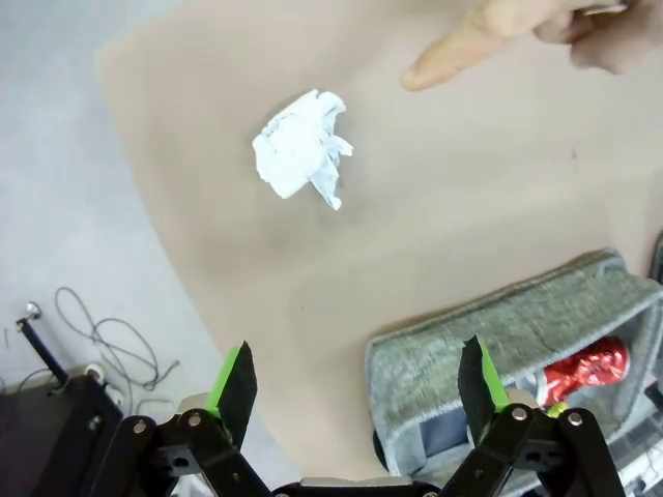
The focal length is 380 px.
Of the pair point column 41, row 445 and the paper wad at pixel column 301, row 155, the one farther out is point column 41, row 445.
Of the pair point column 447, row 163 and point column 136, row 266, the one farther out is point column 136, row 266.
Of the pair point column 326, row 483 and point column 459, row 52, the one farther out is point column 459, row 52.
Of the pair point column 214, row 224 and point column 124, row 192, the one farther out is point column 124, row 192.
